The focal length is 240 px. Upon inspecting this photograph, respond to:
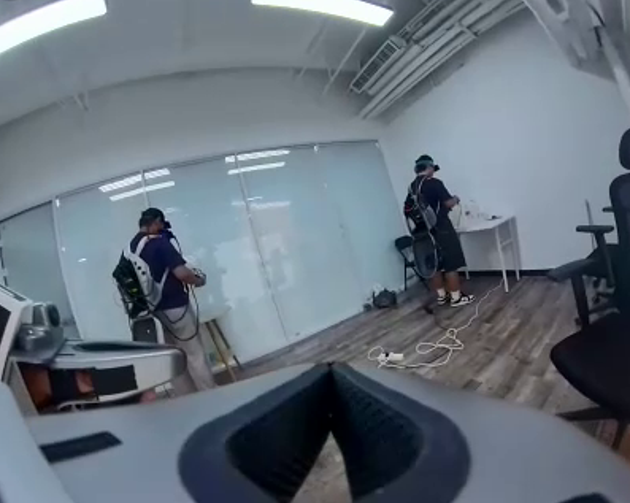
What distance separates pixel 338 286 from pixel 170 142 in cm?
274.2

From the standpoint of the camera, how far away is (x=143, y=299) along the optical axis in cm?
153.5

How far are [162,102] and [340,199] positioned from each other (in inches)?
103.40

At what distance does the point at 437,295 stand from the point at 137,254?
3.121m

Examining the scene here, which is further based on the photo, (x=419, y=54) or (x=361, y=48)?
(x=361, y=48)

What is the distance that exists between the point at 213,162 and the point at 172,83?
1230 millimetres

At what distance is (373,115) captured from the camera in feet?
10.891

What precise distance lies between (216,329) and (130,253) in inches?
47.44

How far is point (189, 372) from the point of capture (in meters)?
1.697

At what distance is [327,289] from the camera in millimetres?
3075

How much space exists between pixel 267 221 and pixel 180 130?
4.999 ft

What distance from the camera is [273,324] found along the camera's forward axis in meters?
2.774

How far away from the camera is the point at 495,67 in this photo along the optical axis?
5.758 ft

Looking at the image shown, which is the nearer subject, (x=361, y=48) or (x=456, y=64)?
(x=456, y=64)

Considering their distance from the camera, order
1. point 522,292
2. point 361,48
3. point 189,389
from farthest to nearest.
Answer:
point 361,48, point 522,292, point 189,389

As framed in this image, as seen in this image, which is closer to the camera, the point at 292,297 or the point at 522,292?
the point at 522,292

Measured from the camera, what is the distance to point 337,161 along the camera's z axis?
10.759 ft

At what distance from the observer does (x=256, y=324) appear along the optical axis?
8.865 feet

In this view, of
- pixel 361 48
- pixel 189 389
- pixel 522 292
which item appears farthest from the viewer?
pixel 361 48

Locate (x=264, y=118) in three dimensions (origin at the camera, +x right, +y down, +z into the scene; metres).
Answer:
(-0.677, -1.734, 2.837)

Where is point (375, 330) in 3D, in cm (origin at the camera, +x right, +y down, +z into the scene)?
(64.7, 86.5, 247.2)

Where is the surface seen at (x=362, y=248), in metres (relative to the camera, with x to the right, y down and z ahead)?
(0.673, -0.045, 3.324)

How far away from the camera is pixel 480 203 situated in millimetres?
2535
